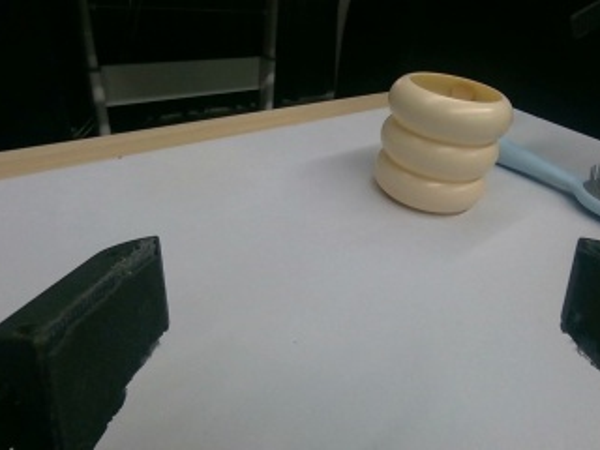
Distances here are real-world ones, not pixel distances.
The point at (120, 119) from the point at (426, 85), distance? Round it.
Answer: About 156 centimetres.
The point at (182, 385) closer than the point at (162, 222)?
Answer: Yes.
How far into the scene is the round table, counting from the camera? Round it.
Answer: No round table in view.
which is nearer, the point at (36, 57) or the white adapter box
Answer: No white adapter box visible.
